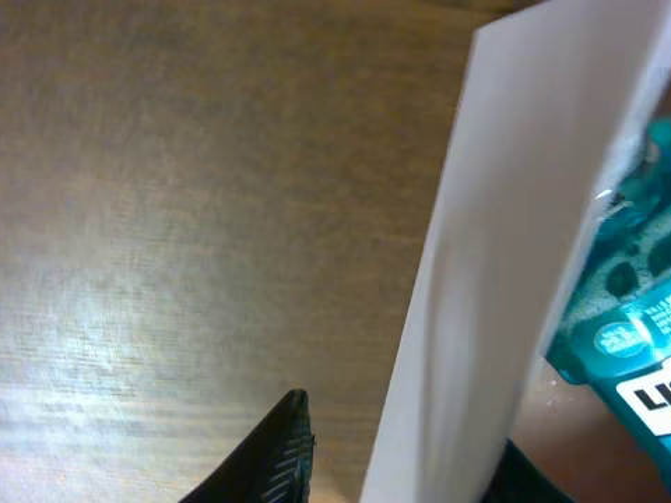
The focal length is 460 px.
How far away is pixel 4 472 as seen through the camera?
206 mm

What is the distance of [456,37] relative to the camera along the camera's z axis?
12.1cm

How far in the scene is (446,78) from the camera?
126mm

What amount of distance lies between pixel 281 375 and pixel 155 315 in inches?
1.94

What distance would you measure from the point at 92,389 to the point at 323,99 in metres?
0.141

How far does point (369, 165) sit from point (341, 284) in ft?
0.135

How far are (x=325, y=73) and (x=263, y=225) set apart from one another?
2.00 inches

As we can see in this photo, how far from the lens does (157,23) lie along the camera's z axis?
5.15 inches

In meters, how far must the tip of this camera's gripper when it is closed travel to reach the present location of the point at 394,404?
0.068

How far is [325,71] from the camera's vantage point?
13.0cm

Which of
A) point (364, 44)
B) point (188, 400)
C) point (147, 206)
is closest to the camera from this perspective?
point (364, 44)

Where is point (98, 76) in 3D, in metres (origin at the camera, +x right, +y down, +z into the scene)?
(-0.068, -0.051, 0.138)

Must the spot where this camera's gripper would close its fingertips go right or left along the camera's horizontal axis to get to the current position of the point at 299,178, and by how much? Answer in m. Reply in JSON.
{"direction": "left", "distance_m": 0.019}

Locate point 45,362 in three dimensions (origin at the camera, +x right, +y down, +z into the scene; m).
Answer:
(-0.108, 0.042, 0.181)

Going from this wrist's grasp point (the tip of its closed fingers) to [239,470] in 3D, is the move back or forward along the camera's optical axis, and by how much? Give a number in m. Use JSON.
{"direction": "back", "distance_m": 0.031}

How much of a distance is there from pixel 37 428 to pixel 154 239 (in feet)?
0.341

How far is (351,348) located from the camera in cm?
16.3

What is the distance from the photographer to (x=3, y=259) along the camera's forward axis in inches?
6.54

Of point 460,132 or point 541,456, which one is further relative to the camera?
point 541,456

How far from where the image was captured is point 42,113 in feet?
0.476

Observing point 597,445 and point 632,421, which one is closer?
point 632,421

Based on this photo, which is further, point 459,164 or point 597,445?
point 597,445

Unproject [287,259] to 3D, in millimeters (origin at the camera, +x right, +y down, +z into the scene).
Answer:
(-15, 3, 153)

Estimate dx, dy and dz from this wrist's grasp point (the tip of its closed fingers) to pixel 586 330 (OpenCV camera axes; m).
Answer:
(0.056, -0.014, 0.015)

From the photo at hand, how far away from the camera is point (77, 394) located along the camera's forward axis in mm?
185

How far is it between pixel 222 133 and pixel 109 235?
0.054 metres

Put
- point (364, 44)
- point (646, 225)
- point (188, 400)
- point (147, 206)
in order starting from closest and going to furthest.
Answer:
point (646, 225) → point (364, 44) → point (147, 206) → point (188, 400)
